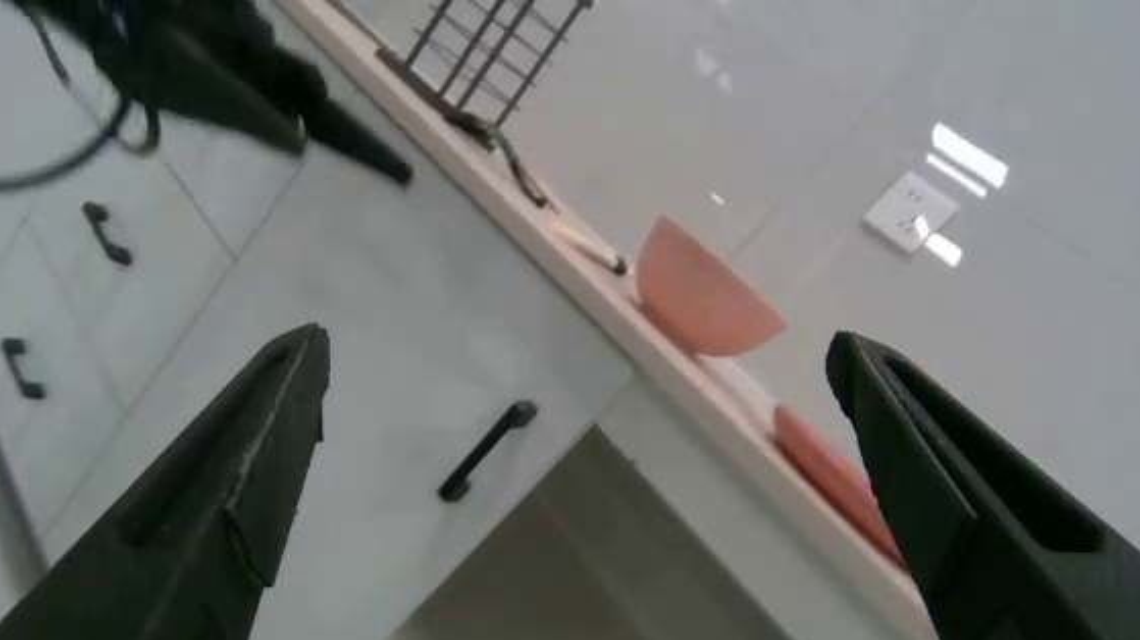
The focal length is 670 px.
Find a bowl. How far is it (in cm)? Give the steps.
Pixel: (702, 304)
Opposite edges: (643, 251), (749, 349)
Apparent span = √((749 − 643)² + (349 − 251)²) = 144 px
Real span ≈ 11.8 cm
Distance from the camera = focal length × real span / apparent span = 670 × 11.8 / 144 = 54.9 cm
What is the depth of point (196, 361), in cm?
66.8
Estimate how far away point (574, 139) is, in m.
1.15
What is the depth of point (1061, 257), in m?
0.83
